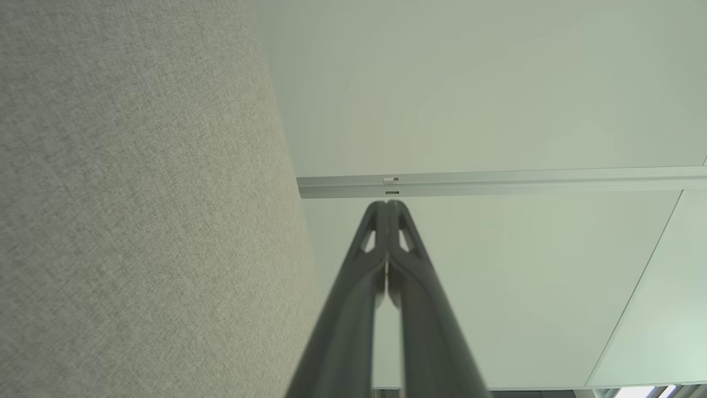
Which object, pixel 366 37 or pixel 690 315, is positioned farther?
pixel 690 315

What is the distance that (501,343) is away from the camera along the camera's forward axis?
1082mm

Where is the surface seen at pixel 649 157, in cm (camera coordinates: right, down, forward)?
(66.7, -9.3, 65.1)

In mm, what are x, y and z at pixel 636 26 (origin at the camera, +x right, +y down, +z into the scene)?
(524, -320, 527)

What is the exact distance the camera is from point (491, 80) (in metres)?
0.629

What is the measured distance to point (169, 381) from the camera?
0.203 metres

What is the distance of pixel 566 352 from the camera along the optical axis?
1.056 meters

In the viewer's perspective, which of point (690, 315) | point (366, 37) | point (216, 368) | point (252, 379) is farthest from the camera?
point (690, 315)

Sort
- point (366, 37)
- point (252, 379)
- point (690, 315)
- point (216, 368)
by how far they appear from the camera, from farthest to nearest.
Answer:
point (690, 315) > point (366, 37) > point (252, 379) > point (216, 368)

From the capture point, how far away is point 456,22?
23.04 inches

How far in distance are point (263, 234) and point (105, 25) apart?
21.1 cm

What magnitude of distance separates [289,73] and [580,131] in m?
0.643

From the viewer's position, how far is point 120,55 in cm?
17.2

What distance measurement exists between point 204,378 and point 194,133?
17.4 cm

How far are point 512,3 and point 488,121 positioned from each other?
0.228 m

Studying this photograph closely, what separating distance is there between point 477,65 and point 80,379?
0.697 m

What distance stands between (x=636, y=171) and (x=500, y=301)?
525 millimetres

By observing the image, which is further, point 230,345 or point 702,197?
point 702,197

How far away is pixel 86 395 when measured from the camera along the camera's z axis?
154mm

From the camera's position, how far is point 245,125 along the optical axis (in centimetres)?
30.4

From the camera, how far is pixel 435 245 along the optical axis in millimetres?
889

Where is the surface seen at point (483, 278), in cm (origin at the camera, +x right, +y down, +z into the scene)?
(39.0, 23.6, 93.1)

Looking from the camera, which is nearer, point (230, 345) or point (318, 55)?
point (230, 345)
